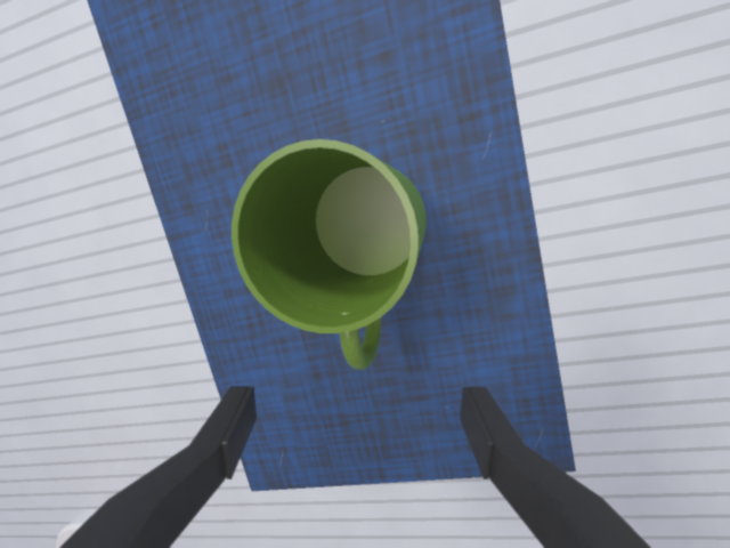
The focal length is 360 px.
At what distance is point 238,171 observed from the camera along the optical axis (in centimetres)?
26.8

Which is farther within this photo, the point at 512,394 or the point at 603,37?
the point at 512,394

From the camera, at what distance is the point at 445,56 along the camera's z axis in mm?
226

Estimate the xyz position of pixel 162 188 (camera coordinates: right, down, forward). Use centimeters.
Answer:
(-15.9, -6.7, 28.3)

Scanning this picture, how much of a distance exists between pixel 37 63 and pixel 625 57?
1.364 feet

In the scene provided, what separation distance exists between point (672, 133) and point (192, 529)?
1.663 ft

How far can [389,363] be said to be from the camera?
0.278 m

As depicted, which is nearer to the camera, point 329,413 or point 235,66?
point 235,66

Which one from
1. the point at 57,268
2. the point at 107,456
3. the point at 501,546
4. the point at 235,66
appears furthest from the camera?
the point at 107,456

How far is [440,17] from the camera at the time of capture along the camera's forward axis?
222 millimetres

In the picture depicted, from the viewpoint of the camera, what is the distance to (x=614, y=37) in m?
0.208

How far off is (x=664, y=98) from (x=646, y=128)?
0.017 meters

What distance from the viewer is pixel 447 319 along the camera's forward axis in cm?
26.1

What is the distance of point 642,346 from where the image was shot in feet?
0.789

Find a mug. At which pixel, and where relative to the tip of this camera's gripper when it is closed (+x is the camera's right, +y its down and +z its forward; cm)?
[329, 240], offset (-2.4, -6.8, 13.9)

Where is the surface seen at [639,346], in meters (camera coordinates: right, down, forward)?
(0.183, 0.048, 0.241)

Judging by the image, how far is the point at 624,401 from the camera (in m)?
0.250

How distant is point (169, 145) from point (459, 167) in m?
0.216
